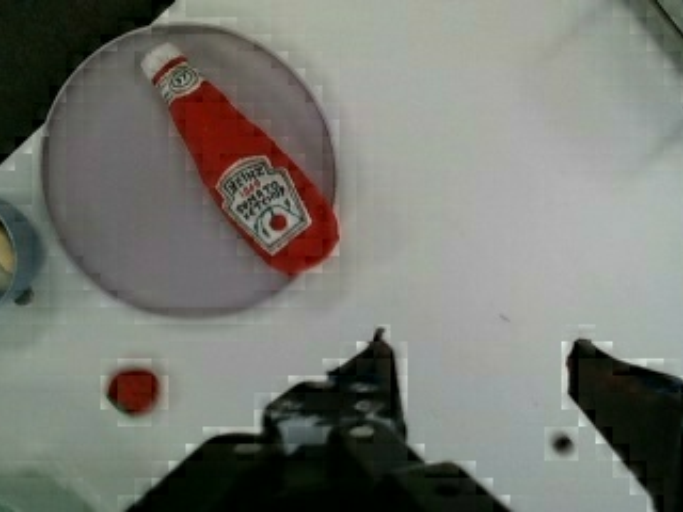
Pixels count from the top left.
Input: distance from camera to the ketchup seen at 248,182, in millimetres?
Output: 496 millimetres
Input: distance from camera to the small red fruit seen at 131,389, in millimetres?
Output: 555 millimetres
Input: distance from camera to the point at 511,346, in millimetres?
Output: 558 millimetres
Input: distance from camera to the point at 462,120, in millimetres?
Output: 555 millimetres
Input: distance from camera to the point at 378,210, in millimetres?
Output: 550 millimetres
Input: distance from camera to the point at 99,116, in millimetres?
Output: 537 millimetres
